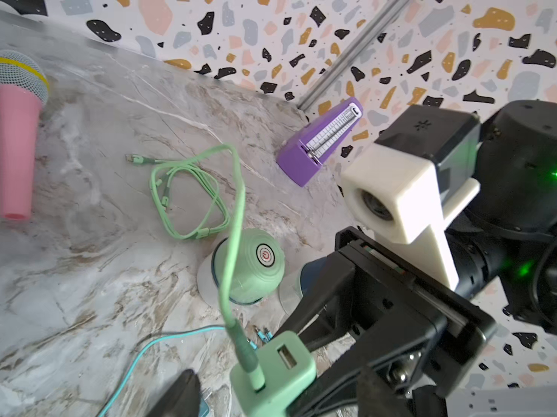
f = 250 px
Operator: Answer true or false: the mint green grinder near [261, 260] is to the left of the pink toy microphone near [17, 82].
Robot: false
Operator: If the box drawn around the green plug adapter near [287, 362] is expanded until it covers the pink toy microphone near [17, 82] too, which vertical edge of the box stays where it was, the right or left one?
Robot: right
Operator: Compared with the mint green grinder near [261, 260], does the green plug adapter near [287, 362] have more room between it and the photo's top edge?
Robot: yes
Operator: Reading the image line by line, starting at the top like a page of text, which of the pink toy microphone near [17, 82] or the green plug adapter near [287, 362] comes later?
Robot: the green plug adapter
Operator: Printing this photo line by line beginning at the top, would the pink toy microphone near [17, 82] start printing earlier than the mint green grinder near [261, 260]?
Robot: yes
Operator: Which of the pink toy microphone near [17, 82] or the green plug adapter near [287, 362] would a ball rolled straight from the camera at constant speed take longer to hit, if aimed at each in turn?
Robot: the pink toy microphone
